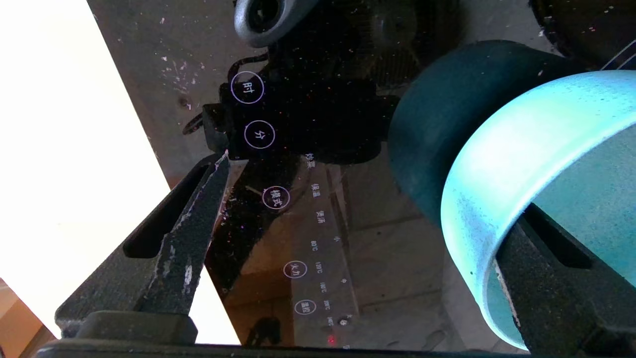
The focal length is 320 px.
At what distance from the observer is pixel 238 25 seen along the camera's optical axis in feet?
0.355

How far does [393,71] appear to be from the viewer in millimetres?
123

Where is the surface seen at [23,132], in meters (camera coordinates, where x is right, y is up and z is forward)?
(-0.114, 0.020, 0.124)

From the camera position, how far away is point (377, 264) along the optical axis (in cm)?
17.4

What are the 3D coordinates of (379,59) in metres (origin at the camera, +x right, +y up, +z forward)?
(0.023, 0.046, 0.120)

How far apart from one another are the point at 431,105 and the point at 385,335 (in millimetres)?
151

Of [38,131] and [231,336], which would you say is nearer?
[38,131]

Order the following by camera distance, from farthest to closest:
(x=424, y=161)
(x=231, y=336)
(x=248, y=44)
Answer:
(x=231, y=336)
(x=424, y=161)
(x=248, y=44)

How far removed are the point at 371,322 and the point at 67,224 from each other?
0.560ft

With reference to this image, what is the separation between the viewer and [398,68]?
0.401ft

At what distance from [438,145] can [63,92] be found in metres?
0.148

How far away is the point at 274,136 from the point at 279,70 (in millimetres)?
26

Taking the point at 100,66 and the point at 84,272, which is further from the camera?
the point at 84,272

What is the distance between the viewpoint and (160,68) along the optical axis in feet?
0.375

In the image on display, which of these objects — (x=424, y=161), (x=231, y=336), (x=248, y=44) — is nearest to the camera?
(x=248, y=44)

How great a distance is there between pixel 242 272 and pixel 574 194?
16.7 centimetres

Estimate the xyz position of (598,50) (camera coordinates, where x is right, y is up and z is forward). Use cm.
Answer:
(10.9, 5.2, 12.5)

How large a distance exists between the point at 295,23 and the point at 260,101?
0.100 feet

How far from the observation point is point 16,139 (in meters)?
0.125

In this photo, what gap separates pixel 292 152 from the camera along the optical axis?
0.443 ft

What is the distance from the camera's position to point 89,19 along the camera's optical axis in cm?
10.6

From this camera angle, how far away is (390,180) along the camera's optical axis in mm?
147
